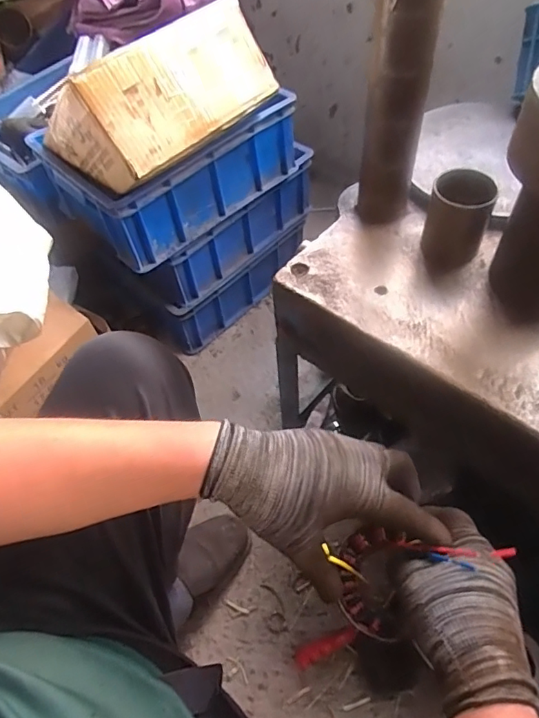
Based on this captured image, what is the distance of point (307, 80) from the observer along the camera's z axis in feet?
4.30

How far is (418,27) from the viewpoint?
473 millimetres

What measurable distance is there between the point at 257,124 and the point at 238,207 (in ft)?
0.48

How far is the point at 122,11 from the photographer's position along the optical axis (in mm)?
1071

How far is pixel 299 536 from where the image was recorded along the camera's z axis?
36.3 cm

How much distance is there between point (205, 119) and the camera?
0.72 metres

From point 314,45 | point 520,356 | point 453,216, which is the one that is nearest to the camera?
point 520,356

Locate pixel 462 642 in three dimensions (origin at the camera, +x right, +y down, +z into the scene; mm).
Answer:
(124, 182, 319)

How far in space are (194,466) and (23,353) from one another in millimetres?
564

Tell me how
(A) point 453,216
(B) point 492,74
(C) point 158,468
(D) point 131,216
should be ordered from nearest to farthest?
(C) point 158,468 < (A) point 453,216 < (D) point 131,216 < (B) point 492,74

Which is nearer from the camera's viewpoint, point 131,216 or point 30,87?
point 131,216

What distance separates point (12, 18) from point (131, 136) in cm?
91.8

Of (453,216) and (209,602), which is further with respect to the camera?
(209,602)

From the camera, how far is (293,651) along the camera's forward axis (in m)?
0.76

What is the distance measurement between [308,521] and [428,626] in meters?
0.10

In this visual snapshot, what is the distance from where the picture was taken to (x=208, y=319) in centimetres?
106.3

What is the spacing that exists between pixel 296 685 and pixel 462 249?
0.66m

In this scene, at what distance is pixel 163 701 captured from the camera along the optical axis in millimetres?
352

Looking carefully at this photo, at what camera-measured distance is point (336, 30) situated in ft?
3.85

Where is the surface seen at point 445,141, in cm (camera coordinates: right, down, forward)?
(24.9, -30.8, 70.5)

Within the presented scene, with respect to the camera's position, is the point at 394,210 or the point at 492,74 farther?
the point at 492,74

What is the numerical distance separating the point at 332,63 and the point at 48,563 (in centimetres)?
125.9

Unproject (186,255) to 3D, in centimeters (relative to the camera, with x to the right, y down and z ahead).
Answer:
(-15.0, -18.6, 90.0)
